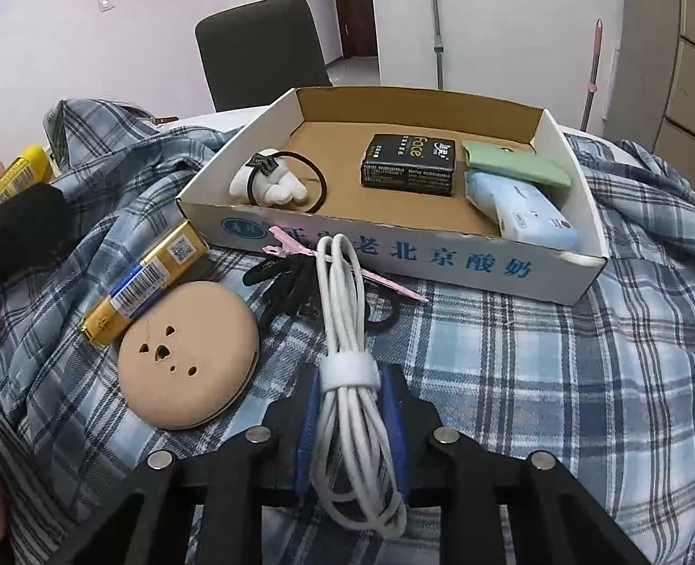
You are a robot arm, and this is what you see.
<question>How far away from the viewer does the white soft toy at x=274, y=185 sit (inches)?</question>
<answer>8.2 in</answer>
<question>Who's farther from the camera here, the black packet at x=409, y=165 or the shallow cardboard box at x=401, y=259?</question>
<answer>the black packet</answer>
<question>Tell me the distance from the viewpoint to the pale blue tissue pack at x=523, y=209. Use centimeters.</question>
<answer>15.0 cm</answer>
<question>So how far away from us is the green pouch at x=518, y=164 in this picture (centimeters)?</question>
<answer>18.2 cm</answer>
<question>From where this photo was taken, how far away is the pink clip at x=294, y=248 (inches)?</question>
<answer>6.3 in</answer>
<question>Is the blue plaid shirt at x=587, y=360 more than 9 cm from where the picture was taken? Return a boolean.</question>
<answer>true</answer>
